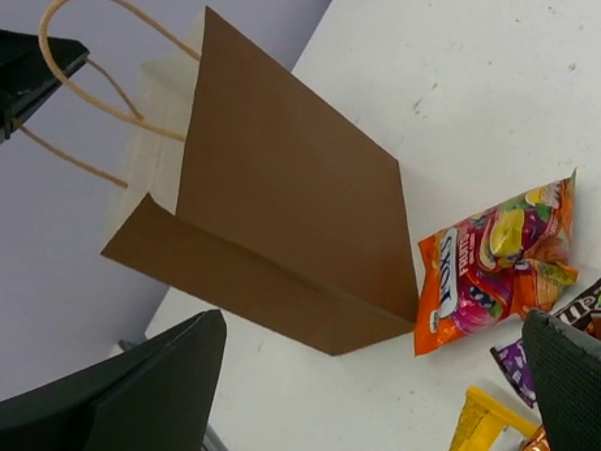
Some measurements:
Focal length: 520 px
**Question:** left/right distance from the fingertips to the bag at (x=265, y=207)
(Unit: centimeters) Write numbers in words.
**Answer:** Left: eight centimetres.

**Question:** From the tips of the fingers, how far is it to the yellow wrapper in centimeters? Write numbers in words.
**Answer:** Twenty-nine centimetres.

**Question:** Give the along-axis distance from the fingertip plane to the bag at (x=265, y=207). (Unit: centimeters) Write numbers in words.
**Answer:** Nineteen centimetres.

